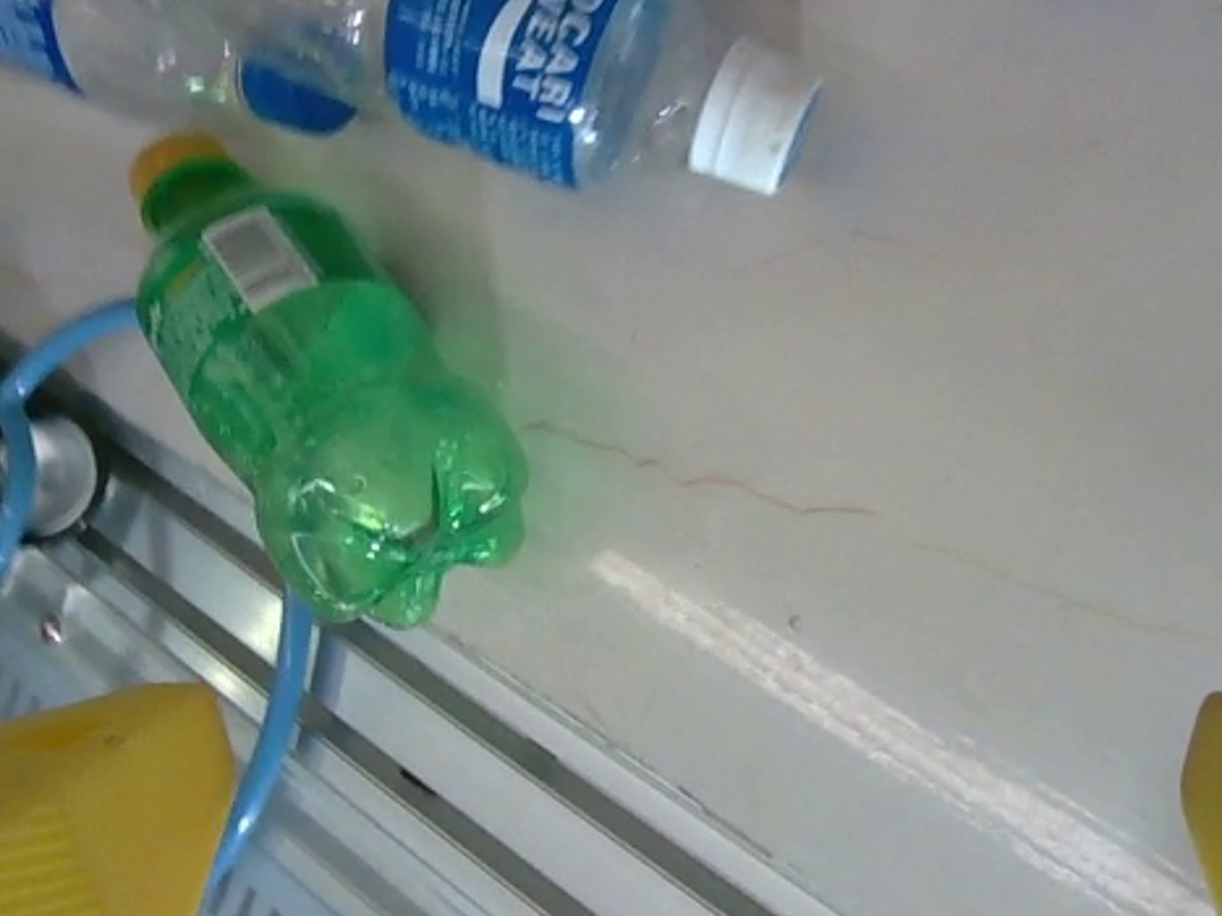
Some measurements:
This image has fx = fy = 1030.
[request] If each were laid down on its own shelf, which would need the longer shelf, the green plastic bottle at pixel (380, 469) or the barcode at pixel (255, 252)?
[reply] The green plastic bottle.
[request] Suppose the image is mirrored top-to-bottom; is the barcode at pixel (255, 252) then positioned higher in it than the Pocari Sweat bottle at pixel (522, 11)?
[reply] Yes.
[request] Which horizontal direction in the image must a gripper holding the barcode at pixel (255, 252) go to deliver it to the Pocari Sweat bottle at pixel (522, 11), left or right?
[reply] Right.
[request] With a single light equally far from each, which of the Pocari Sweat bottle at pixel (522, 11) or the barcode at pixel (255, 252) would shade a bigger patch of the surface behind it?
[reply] The Pocari Sweat bottle.
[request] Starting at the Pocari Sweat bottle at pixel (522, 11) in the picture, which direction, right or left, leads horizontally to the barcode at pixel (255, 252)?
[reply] Left.
